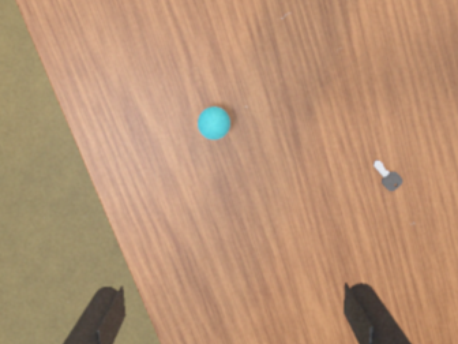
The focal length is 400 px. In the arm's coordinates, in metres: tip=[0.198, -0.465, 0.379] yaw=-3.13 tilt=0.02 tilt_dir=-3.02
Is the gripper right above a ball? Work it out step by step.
Ball: at (213, 123)
Spot straight below the gripper: (225, 149)
Error right in the picture ≈ -0.013 m
Error up in the picture ≈ 0.032 m
Picture right, in the arm's axes = (cos(yaw), sin(yaw)) = (cos(-3.13), sin(-3.13)) = (-1.000, -0.012)
Picture up, in the arm's axes = (-sin(yaw), cos(yaw)) = (0.012, -1.000)
Move = error right * picture right + error up * picture up = -0.013 * (-1.000, -0.012) + 0.032 * (0.012, -1.000) = (0.013, -0.032) m
Goal = tip + move = (0.198, -0.465) + (0.013, -0.032) = (0.211, -0.497) m
Length of the move = sqrt(0.013^2 + (-0.032)^2) = 0.035 m
Lined up (within 0.02 m)? 0.035 >= 0.02, so no
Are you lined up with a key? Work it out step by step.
Key: at (389, 176)
Spot straight below the gripper: (225, 149)
Error right in the picture ≈ 0.186 m
Error up in the picture ≈ -0.036 m
Picture right, in the arm's axes = (cos(yaw), sin(yaw)) = (cos(-3.13), sin(-3.13)) = (-1.000, -0.012)
Picture up, in the arm's axes = (-sin(yaw), cos(yaw)) = (0.012, -1.000)
Move = error right * picture right + error up * picture up = 0.186 * (-1.000, -0.012) + (-0.036) * (0.012, -1.000) = (-0.186, 0.034) m
Goal = tip + move = (0.198, -0.465) + (-0.186, 0.034) = (0.012, -0.431) m
Length of the move = sqrt((-0.186)^2 + 0.034^2) = 0.189 m
Lined up (within 0.02 m)? 0.189 >= 0.02, so no
